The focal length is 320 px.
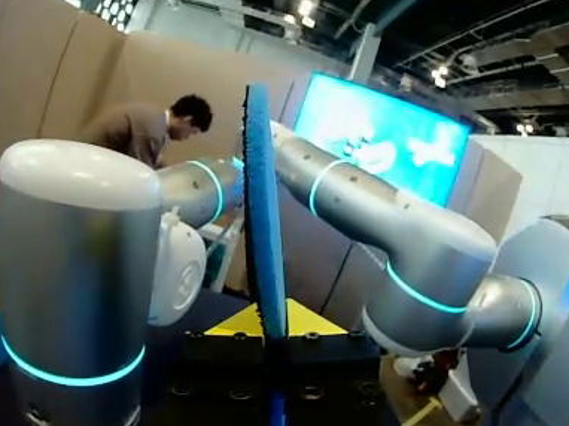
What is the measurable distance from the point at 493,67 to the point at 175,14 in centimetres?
739.4

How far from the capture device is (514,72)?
4.58 meters

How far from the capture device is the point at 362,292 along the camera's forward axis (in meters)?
2.40

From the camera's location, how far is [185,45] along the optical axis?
2.21 meters

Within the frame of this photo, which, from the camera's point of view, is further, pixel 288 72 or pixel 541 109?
pixel 541 109

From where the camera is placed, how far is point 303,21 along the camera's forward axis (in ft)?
19.72

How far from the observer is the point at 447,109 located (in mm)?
6627

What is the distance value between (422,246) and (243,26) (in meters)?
7.62

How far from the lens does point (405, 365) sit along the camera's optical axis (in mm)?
2173

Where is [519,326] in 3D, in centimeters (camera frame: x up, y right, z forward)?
(-18.7, 35.9, 36.3)

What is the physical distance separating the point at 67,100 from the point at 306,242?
91.99 inches

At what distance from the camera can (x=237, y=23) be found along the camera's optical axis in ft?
20.99

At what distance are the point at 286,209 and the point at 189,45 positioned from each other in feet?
5.03

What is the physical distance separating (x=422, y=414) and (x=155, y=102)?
311.5 centimetres

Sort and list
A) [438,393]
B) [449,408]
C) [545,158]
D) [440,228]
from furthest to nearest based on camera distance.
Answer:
[545,158] > [438,393] > [449,408] > [440,228]

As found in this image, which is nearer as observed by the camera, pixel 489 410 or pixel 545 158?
pixel 489 410

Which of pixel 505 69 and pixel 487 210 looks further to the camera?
pixel 505 69

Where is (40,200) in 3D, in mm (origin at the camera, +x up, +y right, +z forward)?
(2, -97, 99)

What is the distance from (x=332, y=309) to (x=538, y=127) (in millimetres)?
6837

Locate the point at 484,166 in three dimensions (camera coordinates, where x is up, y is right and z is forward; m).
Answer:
(0.344, 1.654, 2.199)

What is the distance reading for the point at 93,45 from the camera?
2090 mm

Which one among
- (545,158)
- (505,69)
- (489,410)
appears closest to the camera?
(489,410)

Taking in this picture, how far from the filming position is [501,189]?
91.33 inches
